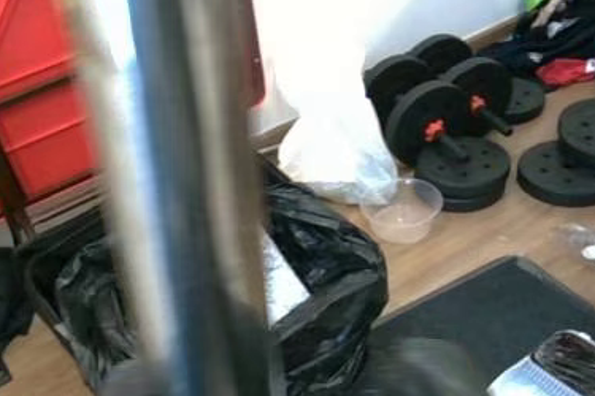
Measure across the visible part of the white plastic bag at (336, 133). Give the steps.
True size ≈ 31.3 cm
Edges: (334, 51), (339, 200)
Size in the image = √((339 − 334)² + (200 − 51)²) = 149 px
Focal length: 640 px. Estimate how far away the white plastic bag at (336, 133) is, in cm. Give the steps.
Distance = focal length × true size / size in the image = 640 × 31.3 / 149 = 134.4 cm
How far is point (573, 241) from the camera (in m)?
1.206
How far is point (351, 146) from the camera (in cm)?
133.9
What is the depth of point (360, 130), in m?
1.326
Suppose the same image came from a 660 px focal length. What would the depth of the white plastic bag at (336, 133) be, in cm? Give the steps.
Distance = focal length × true size / size in the image = 660 × 31.3 / 149 = 138.6 cm
